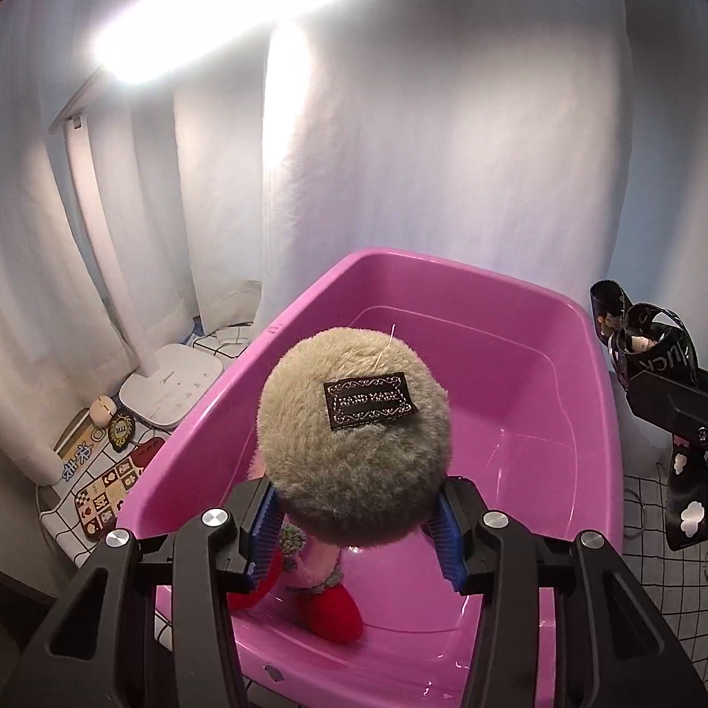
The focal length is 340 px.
Input: Let me know whether the beige plush ball near (363, 486) exceeds 8.4 centimetres in width. True or false?
Output: false
Input: What distance separates the pink bin near (513, 352) from the camera?
Output: 33.8 centimetres
Input: I want to know how far the beige plush ball near (363, 486) is from the camera.
Output: 8.5 centimetres
